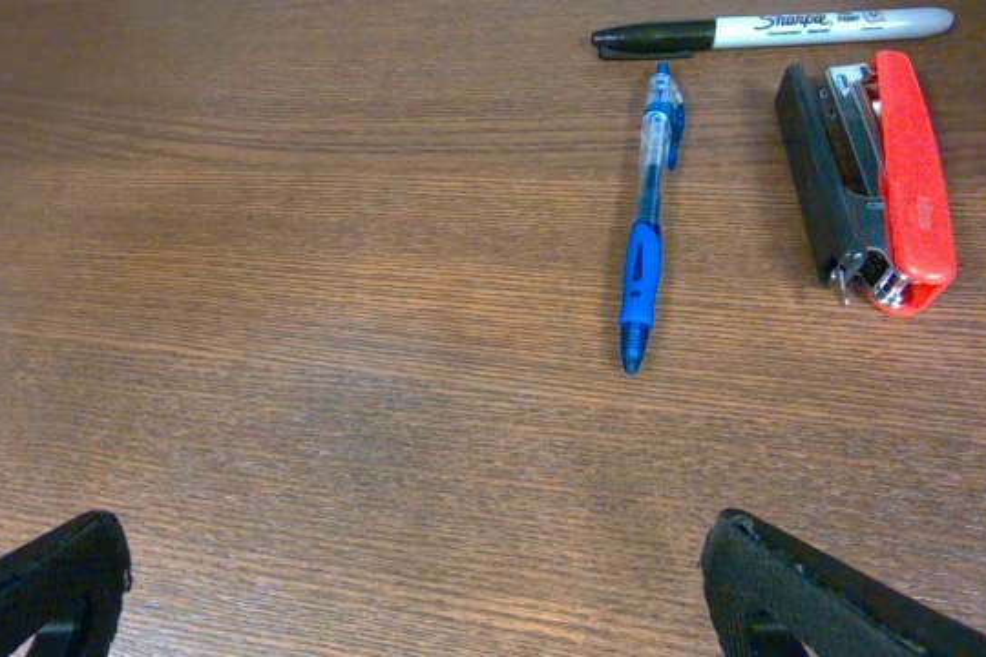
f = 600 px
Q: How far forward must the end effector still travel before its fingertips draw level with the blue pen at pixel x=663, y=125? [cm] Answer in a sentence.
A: The axial distance from the jaws to the blue pen at pixel x=663, y=125 is 17.4 cm.
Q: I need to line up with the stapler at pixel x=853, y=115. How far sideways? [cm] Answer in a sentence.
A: Laterally, the stapler at pixel x=853, y=115 lies away from the gripper tips by 15.2 cm to the right.
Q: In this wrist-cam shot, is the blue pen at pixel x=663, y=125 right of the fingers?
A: Yes
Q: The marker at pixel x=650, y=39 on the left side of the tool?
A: No
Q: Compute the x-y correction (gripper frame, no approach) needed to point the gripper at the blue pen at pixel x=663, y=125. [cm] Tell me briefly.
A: Go 9.5 cm to the right and 4.3 cm up.
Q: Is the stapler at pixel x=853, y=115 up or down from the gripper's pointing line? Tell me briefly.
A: Shift up.
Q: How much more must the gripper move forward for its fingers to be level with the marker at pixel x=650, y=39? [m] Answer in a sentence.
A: The fingertips would draw level with the marker at pixel x=650, y=39 after a forward move of 0.216 m.
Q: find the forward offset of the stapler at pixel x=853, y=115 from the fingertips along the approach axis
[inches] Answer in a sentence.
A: In the gripper's forward direction, the gap from the tips to the stapler at pixel x=853, y=115 measures 5.8 in.
